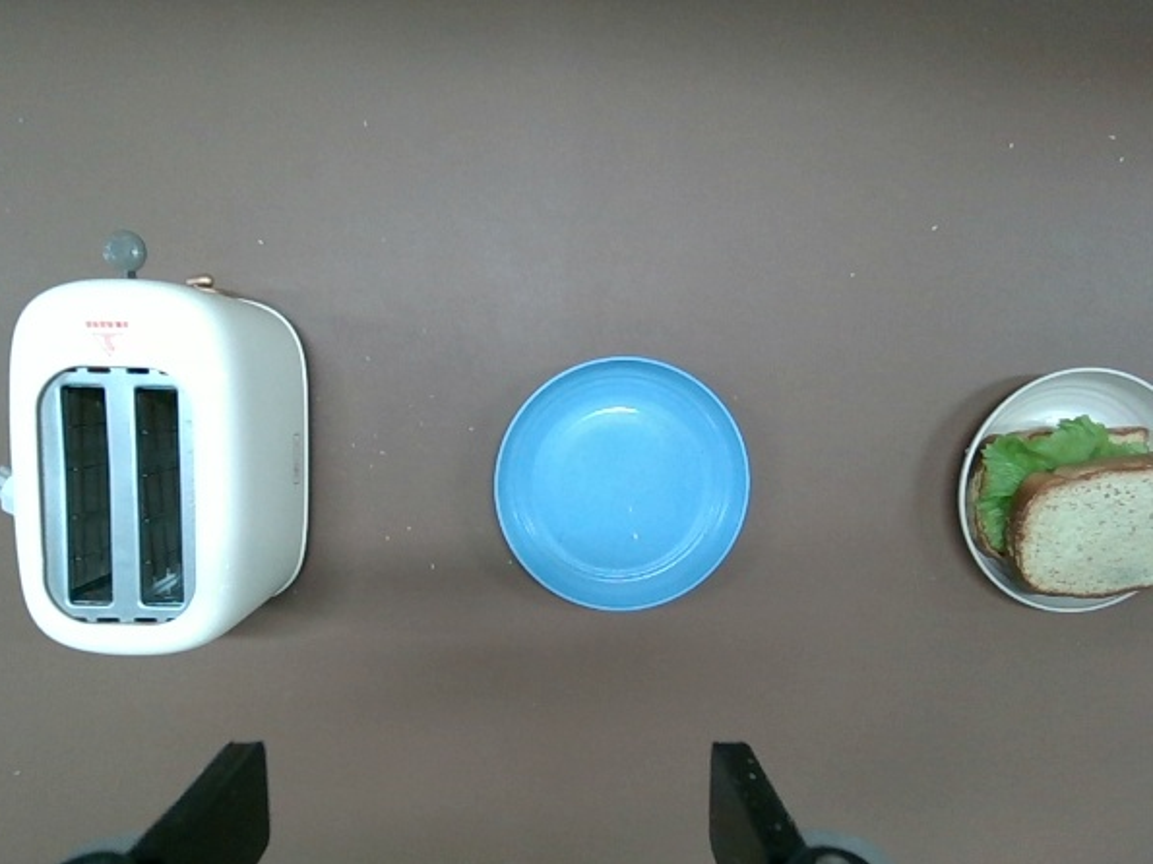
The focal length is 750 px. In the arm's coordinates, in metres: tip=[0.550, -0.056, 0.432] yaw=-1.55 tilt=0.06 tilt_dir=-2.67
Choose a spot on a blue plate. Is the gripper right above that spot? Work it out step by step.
Blue plate: pixel (621, 475)
Going straight down, the gripper lands at: (513, 477)
Offset right in the picture ≈ 0.085 m
Offset up in the picture ≈ -0.001 m
Picture right, in the arm's axes = (cos(yaw), sin(yaw)) = (cos(-1.55), sin(-1.55)) = (0.021, -1.000)
Picture up, in the arm's axes = (-sin(yaw), cos(yaw)) = (1.000, 0.021)
Move = offset right · picture right + offset up · picture up = 0.085 · (0.021, -1.000) + (-0.001) · (1.000, 0.021) = (0.001, -0.085) m
New position = tip + move = (0.550, -0.056) + (0.001, -0.085) = (0.551, -0.141) m
Distance to move = √(0.001² + (-0.085)²) = 0.085 m
Lined up (within 0.02 m)? 0.085 ≥ 0.02, so no
